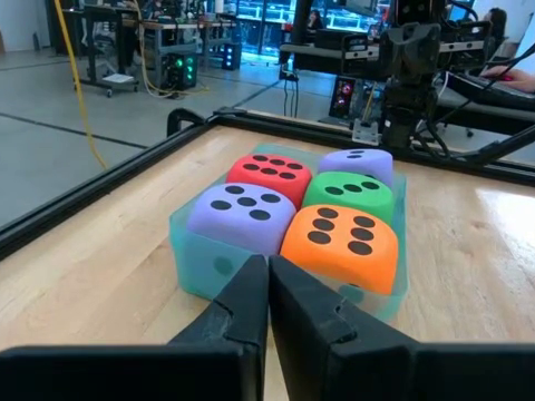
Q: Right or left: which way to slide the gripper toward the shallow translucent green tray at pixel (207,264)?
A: Left.
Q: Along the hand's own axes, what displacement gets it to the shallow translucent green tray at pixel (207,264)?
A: Left: 3.1 cm, down: 8.9 cm, forward: 16.0 cm.
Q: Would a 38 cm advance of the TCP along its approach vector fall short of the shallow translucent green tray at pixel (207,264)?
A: Nope.
